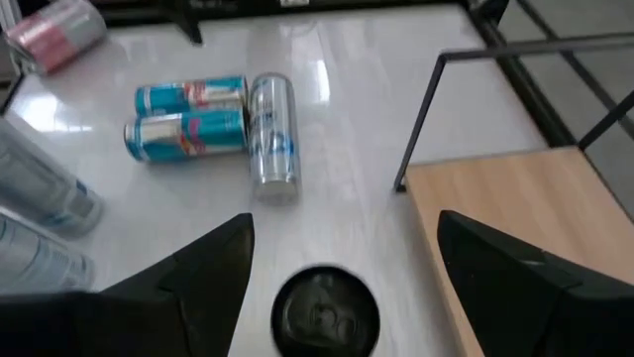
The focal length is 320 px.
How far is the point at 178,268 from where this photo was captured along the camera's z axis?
67 millimetres

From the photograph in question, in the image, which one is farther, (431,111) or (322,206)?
(431,111)

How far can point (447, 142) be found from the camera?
0.417m

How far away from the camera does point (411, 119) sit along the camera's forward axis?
0.440m

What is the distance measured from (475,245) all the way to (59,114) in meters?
0.560

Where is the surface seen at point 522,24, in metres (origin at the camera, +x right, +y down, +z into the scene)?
(1.310, -0.968, 2.003)

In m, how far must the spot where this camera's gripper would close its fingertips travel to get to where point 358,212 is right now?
0.260

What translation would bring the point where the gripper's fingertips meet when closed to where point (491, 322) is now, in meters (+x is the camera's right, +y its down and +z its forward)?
(0.034, 0.018, -0.029)

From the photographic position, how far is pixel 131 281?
0.204 feet

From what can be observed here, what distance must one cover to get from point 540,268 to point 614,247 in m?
0.318

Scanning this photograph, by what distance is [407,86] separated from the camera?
47.4cm

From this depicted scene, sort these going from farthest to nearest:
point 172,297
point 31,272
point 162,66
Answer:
point 162,66 → point 31,272 → point 172,297

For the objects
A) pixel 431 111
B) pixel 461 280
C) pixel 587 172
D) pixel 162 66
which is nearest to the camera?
pixel 461 280

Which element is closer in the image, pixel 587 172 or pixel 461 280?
pixel 461 280

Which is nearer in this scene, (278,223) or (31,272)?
(31,272)

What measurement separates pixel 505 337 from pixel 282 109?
0.332 metres

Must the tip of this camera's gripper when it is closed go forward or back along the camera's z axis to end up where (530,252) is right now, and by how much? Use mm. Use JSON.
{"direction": "back", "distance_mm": 35}

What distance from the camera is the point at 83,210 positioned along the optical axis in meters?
0.335

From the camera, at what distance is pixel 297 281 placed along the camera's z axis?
0.568 feet

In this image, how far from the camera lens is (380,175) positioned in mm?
392

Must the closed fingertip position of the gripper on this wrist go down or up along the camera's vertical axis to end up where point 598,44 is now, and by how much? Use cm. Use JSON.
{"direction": "up", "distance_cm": 11.8}

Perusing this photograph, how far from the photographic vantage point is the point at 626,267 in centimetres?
27.8

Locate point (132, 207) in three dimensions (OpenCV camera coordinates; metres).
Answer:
(-0.213, 0.035, 0.372)

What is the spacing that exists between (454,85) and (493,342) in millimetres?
463

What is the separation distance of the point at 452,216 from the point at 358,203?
0.892 feet

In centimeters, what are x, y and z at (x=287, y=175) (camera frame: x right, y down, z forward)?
(-2.8, -0.3, 33.1)

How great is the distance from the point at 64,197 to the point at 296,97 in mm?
300
